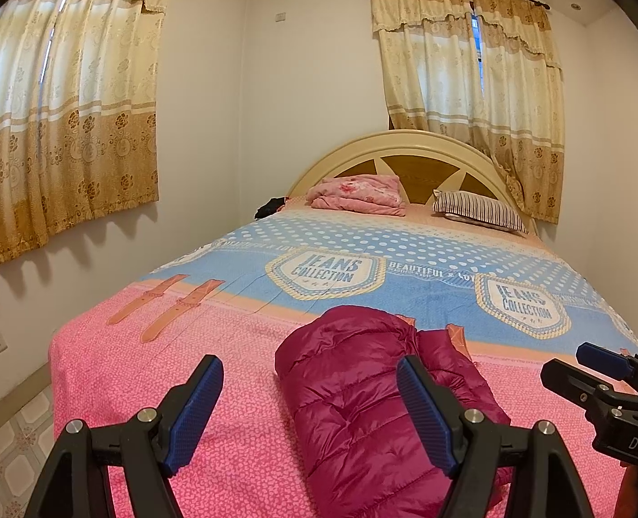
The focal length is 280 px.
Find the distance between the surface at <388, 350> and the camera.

The distance between the lens and the surface at <388, 350> is 1.0 feet.

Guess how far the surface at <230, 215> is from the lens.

The distance from the camera to the surface at <230, 215> is 7.4 feet.

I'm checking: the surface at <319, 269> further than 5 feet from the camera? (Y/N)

N

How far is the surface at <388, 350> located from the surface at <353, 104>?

The estimated distance from the surface at <353, 104> to the surface at <388, 350> is 6.5 feet.

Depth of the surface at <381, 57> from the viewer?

The camera is separated from the surface at <381, 57> by 5.3 feet.

